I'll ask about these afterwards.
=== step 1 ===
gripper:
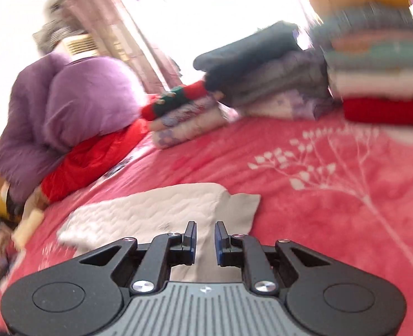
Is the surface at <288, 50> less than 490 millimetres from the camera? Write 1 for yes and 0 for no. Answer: 1
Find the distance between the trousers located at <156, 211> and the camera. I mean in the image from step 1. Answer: about 303 millimetres
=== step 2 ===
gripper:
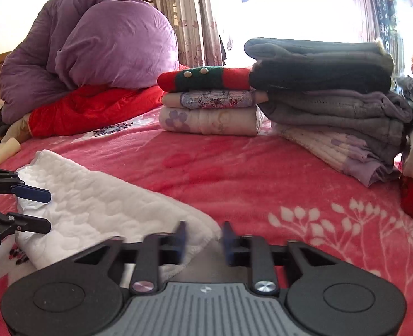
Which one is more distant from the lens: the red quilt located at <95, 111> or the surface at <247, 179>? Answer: the red quilt located at <95, 111>
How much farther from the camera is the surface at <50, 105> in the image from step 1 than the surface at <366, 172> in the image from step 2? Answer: 388 millimetres
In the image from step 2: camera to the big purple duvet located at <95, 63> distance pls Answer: about 498 millimetres
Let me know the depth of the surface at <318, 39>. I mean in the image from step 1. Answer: about 211 millimetres
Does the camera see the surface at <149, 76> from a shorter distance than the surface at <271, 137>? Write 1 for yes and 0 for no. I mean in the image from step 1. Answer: 0
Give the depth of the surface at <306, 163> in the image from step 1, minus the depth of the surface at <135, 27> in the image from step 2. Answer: -272 millimetres
